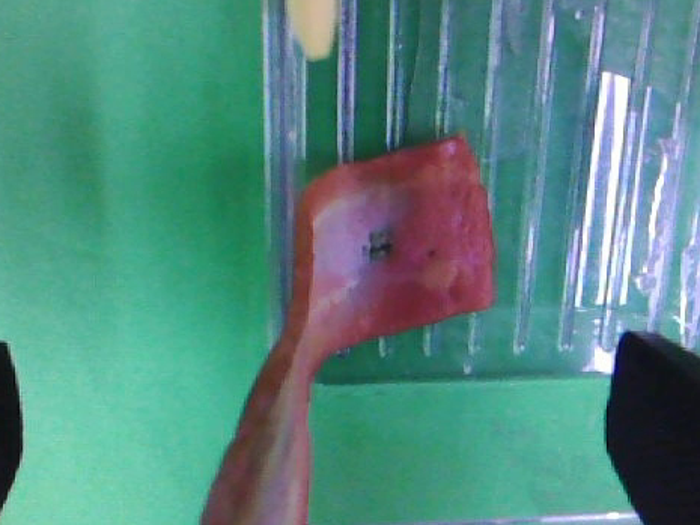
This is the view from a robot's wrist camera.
Operator: I'm wondering how far the point at (172,146) is from the point at (288,453). Answer in centimetres.
Robot: roughly 8 centimetres
Operator: For this image, is the camera closer to the point at (288,453) or not, when compared with the point at (538,403)?
Robot: Yes.
Operator: Camera-to-point at (113,521) range in centimetres?
Robot: About 19 centimetres.
Operator: Who's closer to the camera, the point at (172,146) or the point at (146,485)?
Robot: The nearer one is the point at (172,146).
Operator: Has the point at (322,280) got more than 40 centimetres of space between it and the camera?
Robot: No.
Operator: How far into the scene is the point at (444,137), counting from the camera in centimetres?
Robot: Roughly 17 centimetres from the viewpoint.
Operator: how far is it the point at (113,521) to the point at (538,403)
Answer in centimetres.
Robot: Roughly 11 centimetres.
